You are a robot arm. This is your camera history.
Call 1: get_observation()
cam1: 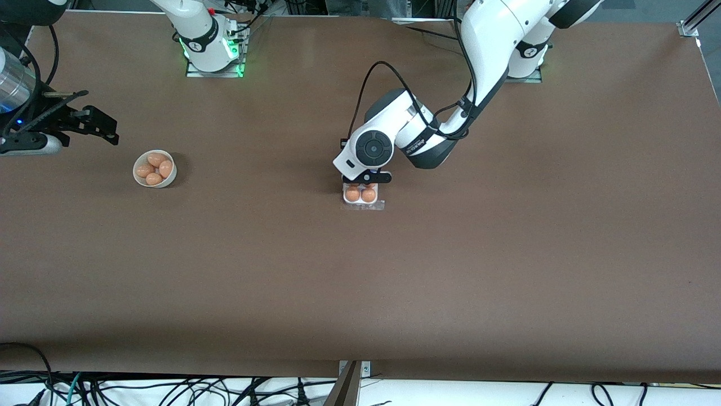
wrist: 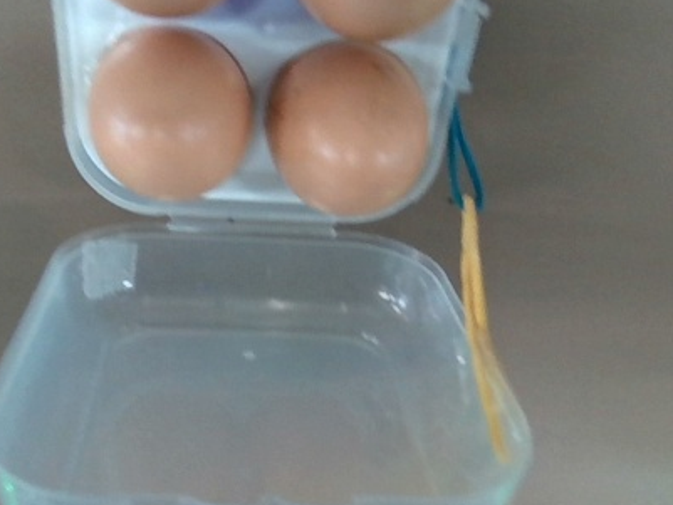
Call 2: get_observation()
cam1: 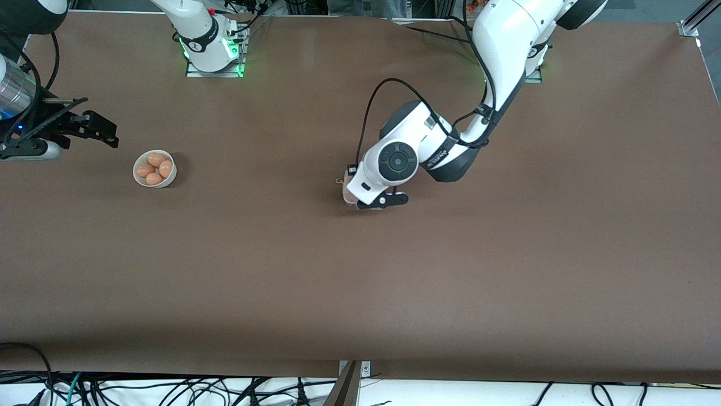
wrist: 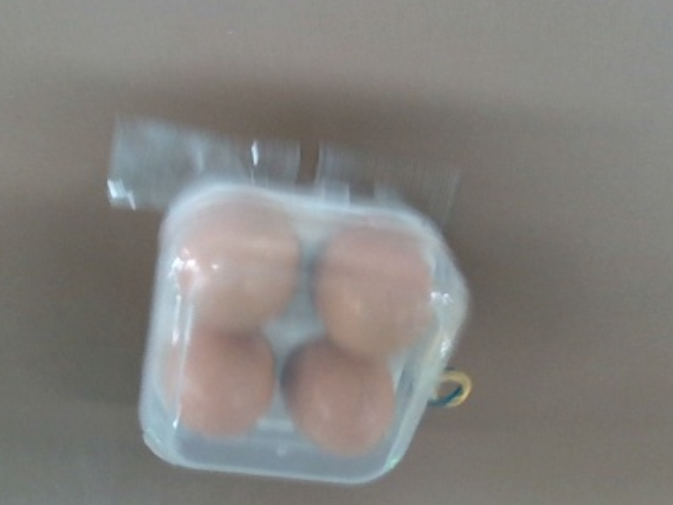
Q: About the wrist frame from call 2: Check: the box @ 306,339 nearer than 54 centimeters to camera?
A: Yes
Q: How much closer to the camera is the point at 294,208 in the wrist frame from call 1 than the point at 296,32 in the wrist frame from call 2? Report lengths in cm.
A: 3.1
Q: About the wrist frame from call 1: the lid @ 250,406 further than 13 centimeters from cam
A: Yes
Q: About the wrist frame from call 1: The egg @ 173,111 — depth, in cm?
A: 15.3
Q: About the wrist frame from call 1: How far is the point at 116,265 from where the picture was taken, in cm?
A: 20.0
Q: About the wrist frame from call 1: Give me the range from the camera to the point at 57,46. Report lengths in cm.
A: 18.5
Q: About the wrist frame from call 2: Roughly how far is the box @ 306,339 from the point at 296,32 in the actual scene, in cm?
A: 10.7
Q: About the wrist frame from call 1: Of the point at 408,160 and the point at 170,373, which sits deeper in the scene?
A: point at 170,373
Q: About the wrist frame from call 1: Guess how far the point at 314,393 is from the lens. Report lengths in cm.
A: 21.0
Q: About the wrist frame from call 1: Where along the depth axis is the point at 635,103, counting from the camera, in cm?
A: 22.1
